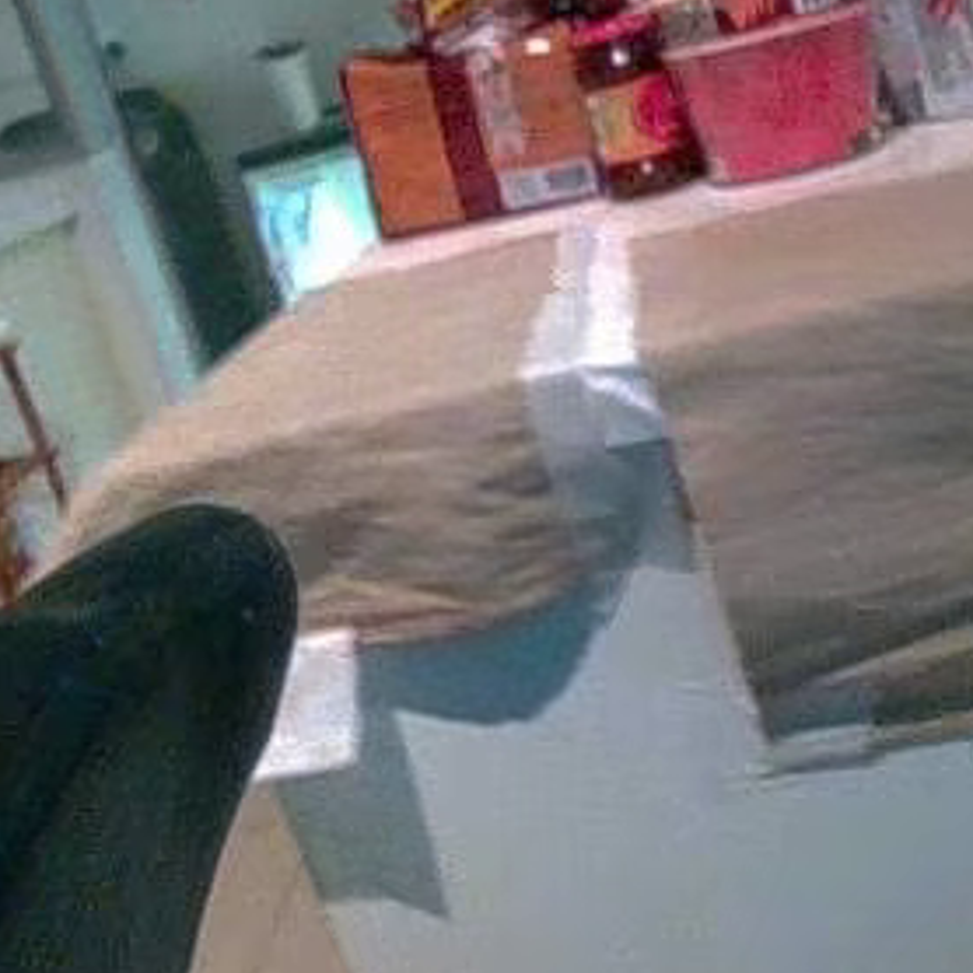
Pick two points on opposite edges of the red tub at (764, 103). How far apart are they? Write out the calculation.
Physical span: about 10.5 cm
Endpoints: (694, 123), (872, 73)
Span in the image = sqrt((872 - 694)^2 + (123 - 73)^2) = 185 px
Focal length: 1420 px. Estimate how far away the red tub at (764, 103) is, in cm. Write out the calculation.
Depth = focal length * physical span / span in the image = 1420 * 10.5 / 185 = 80.6 cm
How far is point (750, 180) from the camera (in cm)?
82.3
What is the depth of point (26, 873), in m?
0.063
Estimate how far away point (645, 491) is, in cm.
54.0
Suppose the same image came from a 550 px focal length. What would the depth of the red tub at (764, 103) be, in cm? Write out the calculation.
Depth = focal length * physical span / span in the image = 550 * 10.5 / 185 = 31.2 cm
